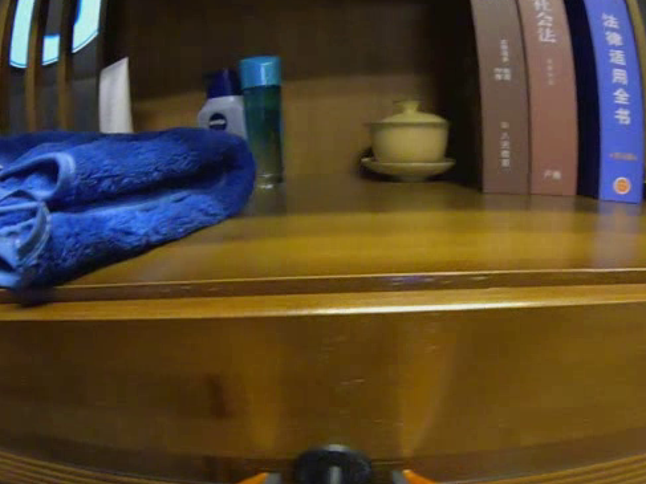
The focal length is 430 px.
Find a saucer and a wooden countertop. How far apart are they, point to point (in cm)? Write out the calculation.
Saucer: pixel (409, 171), depth ≈ 35.1 cm
Wooden countertop: pixel (462, 244), depth ≈ 15.4 cm
Difference across the image ≈ 10.8 cm
Depth difference = 35.1 - 15.4 = 19.7 cm
Total distance = sqrt(difference across the image^2 + depth difference^2) = sqrt(10.8^2 + 19.7^2) = 22.5 cm
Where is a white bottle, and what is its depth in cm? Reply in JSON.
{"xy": [223, 112], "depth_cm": 37.1}
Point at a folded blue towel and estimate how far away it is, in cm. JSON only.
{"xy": [72, 202], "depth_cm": 14.9}
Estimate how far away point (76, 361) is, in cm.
11.7
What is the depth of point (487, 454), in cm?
12.5
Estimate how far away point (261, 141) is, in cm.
36.6
